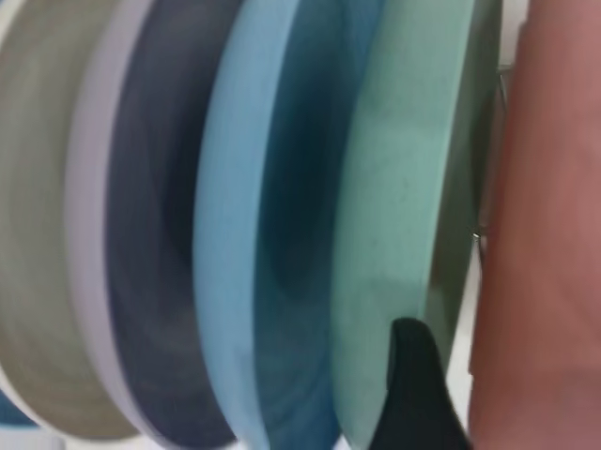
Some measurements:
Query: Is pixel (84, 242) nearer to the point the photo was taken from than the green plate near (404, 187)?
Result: No
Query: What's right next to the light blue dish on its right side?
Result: A pale green dish stands right next to it on the right.
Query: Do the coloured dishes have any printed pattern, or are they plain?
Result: The dishes look plain, with a solid colour on each and no visible print.
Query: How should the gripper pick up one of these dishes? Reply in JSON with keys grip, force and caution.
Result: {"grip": "pinch the rim", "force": "gentle", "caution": "avoid knocking the neighbouring dishes"}
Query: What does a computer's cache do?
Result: It keeps recently or often used data in fast storage so it can be fetched more quickly.
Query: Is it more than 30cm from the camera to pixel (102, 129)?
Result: No
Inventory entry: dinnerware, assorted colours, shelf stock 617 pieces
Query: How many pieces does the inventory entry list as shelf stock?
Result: 617 pieces
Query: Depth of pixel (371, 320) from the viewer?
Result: 13.1cm
